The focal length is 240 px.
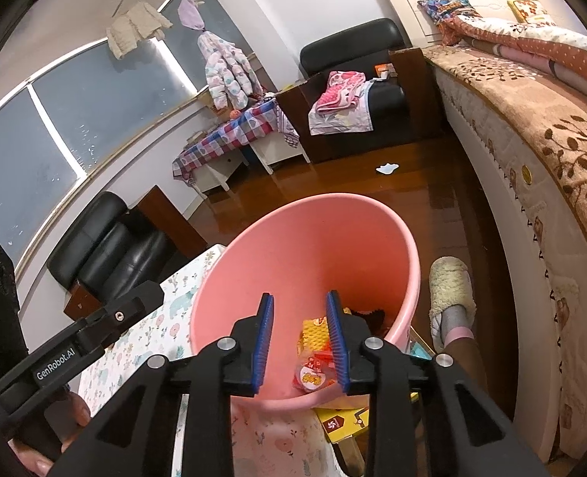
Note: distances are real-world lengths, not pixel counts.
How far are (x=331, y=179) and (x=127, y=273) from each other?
4.159 ft

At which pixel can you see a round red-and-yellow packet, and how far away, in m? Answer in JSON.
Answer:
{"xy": [311, 377], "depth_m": 0.265}

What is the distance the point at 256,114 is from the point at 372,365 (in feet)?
5.325

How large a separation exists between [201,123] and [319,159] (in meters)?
1.605

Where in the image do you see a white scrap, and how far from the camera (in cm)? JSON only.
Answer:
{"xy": [387, 169], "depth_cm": 111.6}

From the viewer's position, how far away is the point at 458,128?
0.768 m

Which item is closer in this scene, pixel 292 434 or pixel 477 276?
pixel 292 434

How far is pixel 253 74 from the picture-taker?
1547 mm

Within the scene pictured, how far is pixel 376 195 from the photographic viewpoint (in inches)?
40.65

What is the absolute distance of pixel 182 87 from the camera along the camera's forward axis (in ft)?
6.640

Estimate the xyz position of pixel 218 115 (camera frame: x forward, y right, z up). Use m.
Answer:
(1.806, -0.662, 1.071)

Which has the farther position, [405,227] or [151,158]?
[151,158]

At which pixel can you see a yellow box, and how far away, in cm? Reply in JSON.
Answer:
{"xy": [344, 423], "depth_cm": 26.4}

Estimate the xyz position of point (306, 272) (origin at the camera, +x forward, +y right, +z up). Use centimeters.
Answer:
(32.9, 1.8, -4.8)

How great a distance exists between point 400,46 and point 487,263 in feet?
4.902

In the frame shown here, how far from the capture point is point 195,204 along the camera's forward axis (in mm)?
2240

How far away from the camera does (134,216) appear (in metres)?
1.192

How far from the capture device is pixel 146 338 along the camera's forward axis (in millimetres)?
305

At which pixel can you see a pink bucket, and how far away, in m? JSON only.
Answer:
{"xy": [298, 246], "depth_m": 0.304}

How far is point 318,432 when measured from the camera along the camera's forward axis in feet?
0.803

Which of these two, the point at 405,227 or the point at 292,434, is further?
the point at 292,434

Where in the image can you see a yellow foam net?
[315, 333]
